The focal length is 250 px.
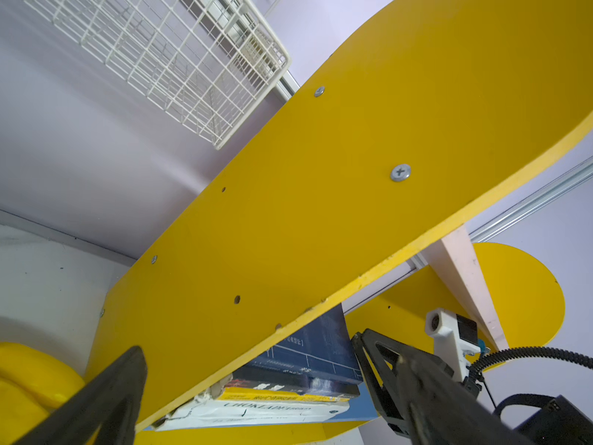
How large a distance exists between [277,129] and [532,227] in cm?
82.0

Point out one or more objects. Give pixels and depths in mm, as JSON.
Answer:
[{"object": "yellow side panel", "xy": [309, 230], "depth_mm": 168}]

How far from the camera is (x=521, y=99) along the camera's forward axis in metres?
0.123

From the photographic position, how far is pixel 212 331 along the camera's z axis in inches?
7.24

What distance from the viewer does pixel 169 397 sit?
183 millimetres

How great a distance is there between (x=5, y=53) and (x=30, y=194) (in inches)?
6.94

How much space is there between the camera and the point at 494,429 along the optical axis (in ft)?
0.217

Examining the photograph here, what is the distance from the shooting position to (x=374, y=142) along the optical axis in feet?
0.543

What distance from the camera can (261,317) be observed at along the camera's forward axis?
0.532 feet

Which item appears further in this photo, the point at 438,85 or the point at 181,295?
the point at 181,295

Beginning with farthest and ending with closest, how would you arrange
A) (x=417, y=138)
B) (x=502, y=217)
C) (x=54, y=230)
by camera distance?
(x=502, y=217), (x=54, y=230), (x=417, y=138)

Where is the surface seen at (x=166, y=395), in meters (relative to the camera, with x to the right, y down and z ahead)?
(-0.100, 0.125, 0.185)

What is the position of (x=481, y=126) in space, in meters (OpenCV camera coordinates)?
(0.089, -0.044, 0.129)

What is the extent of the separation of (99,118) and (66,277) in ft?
0.715

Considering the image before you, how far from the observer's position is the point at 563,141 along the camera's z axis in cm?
10.9

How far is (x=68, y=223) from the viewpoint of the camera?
0.374 meters

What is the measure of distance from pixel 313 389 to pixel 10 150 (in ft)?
1.485

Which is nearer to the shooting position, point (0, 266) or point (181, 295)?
point (181, 295)
